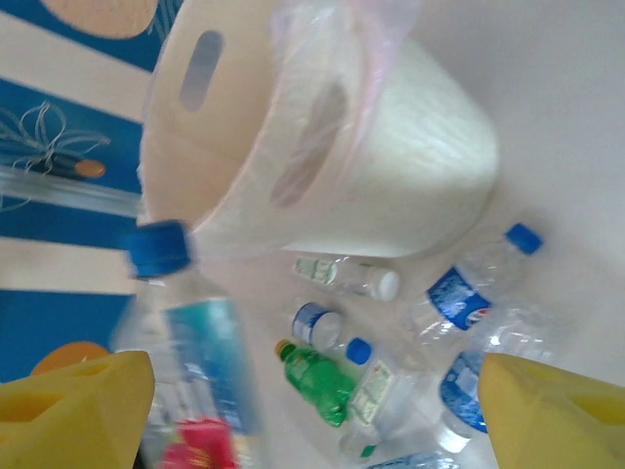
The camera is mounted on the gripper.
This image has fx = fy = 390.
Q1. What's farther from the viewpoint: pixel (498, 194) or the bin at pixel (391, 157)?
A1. Pixel (498, 194)

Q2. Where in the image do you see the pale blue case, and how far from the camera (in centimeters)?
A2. I can't spot any pale blue case.

